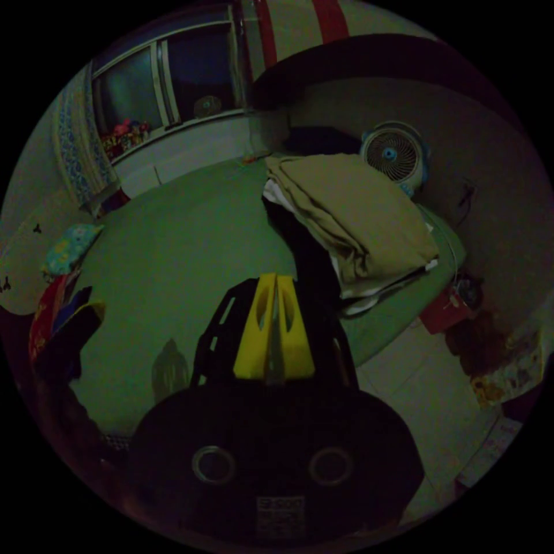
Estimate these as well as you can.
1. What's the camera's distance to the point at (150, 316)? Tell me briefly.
33.8cm or so.
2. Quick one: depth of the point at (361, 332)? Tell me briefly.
29.7cm from the camera.
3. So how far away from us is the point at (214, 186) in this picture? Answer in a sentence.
Its depth is about 82.4cm.
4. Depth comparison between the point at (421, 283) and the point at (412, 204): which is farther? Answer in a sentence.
The farther one is the point at (421, 283).
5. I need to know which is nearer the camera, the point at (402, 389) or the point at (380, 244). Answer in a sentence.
It's the point at (380, 244).
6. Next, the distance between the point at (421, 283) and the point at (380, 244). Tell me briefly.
Estimated: 29.7cm.
